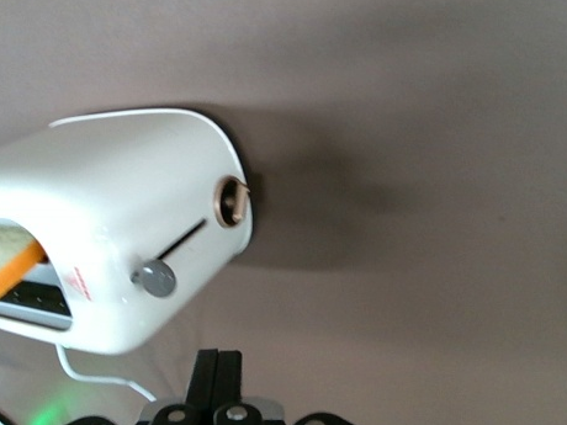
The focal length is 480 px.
**Range to the round dial at x=231, y=203? I need it in inches.**
around 13.8in

**Range to the button at x=154, y=277? I need it in inches.**
around 10.5in

**Range to the toaster at x=100, y=203? I need it in inches.**
around 10.5in

**Range to the spot at pixel x=443, y=357? I need it in inches.**
around 15.3in

**Range to the spot at pixel x=386, y=65? I need it in inches.**
around 12.0in

